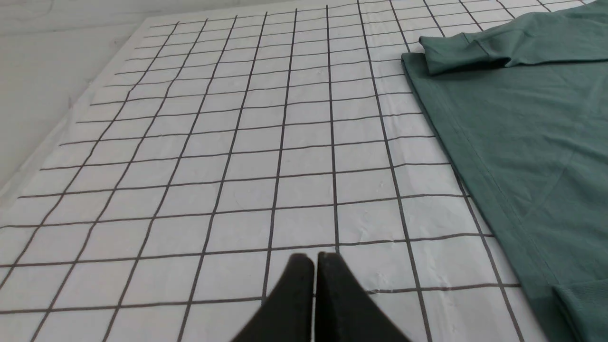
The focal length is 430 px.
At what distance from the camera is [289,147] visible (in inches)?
15.22

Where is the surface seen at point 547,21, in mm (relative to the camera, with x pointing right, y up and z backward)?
(280, 180, -499)

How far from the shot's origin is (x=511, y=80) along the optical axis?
41.9 centimetres

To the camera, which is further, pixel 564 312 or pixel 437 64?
pixel 437 64

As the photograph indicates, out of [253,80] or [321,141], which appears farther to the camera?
[253,80]

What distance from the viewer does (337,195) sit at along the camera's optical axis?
0.33 metres

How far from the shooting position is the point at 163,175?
1.235ft

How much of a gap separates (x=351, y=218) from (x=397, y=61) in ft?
0.84

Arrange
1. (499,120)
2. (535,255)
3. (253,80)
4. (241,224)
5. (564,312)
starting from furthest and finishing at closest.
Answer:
1. (253,80)
2. (499,120)
3. (241,224)
4. (535,255)
5. (564,312)

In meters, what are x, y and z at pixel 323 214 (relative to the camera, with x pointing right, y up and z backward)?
(0.013, -0.028, -0.315)

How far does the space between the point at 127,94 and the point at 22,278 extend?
0.873 feet

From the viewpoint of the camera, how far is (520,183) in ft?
1.03

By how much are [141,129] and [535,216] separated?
365mm

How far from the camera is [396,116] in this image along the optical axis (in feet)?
1.33

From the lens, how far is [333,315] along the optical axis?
0.08 m

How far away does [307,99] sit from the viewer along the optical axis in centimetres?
45.0

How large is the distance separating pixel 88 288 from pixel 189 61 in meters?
0.36

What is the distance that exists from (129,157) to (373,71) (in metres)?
0.27

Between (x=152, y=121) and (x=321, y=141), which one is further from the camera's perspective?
(x=152, y=121)

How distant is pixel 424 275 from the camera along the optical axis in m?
0.26

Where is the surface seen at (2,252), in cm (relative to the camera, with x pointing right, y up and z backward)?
(-22.9, -5.8, -32.4)

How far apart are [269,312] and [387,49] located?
48.4 cm

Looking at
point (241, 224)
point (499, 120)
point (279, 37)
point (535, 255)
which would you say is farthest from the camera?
point (279, 37)
